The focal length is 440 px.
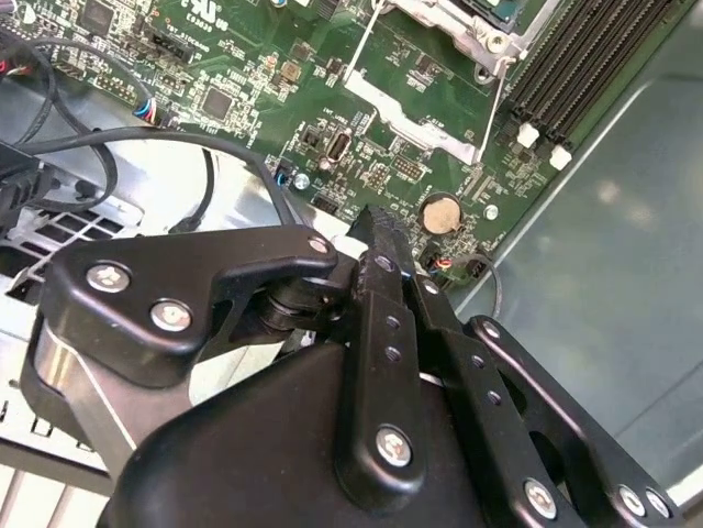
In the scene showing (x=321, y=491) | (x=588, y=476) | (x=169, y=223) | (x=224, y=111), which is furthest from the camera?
(x=169, y=223)

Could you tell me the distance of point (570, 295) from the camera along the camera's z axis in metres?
0.182

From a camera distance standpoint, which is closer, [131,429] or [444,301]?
[131,429]

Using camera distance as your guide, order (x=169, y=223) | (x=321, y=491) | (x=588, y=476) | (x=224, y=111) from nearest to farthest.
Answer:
(x=321, y=491) < (x=588, y=476) < (x=224, y=111) < (x=169, y=223)

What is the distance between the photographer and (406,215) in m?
0.232

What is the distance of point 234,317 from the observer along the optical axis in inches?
3.90

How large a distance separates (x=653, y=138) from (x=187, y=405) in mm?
203

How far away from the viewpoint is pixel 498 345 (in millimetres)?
113

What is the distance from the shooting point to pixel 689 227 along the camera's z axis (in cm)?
14.7

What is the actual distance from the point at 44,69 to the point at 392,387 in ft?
0.673

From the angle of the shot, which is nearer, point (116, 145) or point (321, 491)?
point (321, 491)

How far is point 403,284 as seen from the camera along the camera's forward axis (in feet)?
0.451

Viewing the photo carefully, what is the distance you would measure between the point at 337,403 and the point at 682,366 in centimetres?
11.6

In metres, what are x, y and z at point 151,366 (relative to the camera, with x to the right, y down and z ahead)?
(-0.030, 0.016, 0.065)

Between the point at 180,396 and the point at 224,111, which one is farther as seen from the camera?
the point at 224,111

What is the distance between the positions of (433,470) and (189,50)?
0.196 metres

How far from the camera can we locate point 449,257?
244mm

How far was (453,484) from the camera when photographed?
6.9cm

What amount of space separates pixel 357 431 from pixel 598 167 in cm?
19.4

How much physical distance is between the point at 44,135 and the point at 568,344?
26.4 cm

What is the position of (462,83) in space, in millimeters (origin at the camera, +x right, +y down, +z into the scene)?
(53, -83, 202)

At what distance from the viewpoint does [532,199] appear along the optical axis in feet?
0.754

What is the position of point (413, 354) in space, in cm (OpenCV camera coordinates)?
(1.3, 1.8, 8.6)
